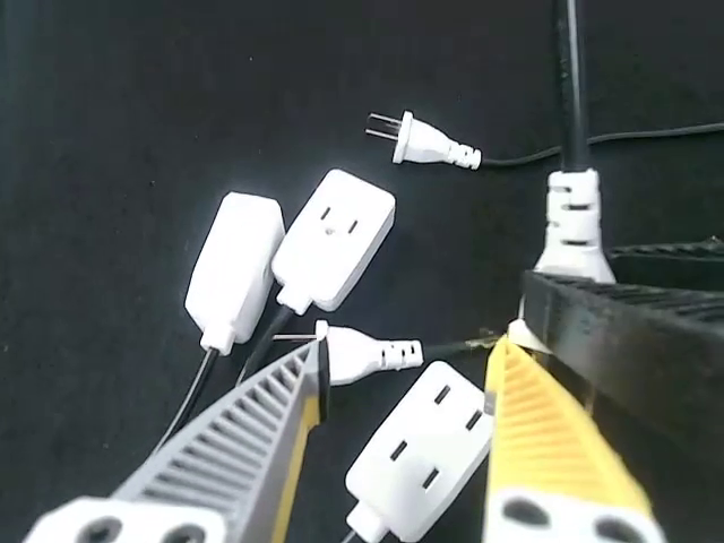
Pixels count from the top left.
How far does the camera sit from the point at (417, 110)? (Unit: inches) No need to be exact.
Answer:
It's about 10 inches away.
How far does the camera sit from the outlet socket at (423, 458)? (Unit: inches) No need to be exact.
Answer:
It's about 6 inches away.
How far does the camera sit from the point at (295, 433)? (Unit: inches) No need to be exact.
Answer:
It's about 4 inches away.
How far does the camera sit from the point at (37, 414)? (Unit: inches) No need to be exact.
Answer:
It's about 7 inches away.
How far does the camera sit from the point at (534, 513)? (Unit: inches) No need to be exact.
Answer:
It's about 3 inches away.
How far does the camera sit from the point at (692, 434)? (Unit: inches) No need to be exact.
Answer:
It's about 3 inches away.
